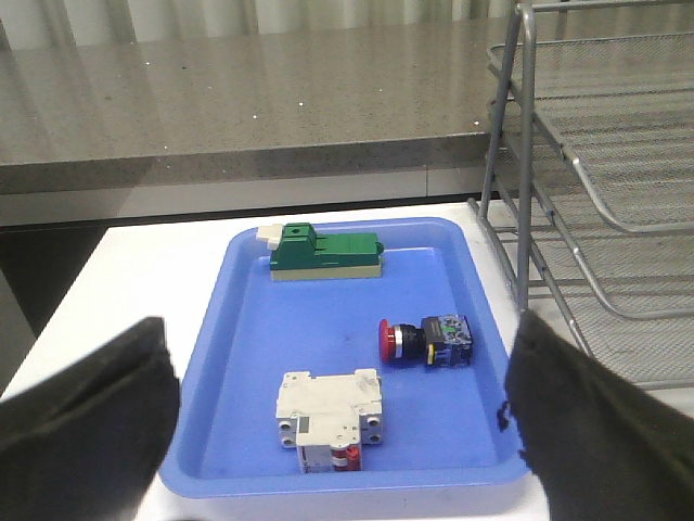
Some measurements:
the spot at (613,66) z-depth: 603 mm
the spot at (393,236) / the spot at (426,198) distance: 118 mm
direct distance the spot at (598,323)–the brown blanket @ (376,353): can't see any brown blanket
button (x, y): (424,339)
